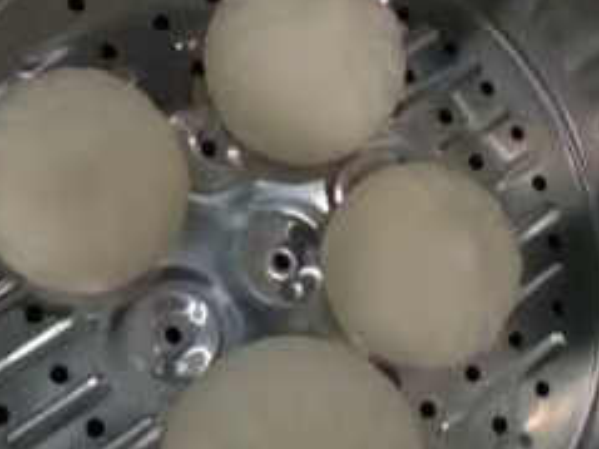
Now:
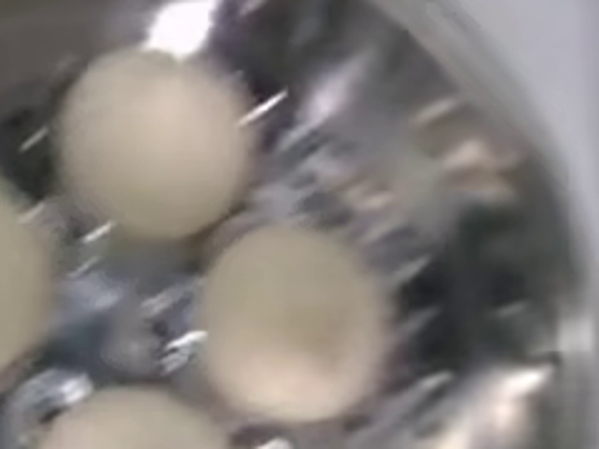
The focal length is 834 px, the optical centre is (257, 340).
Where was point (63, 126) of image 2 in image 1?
[216, 35]
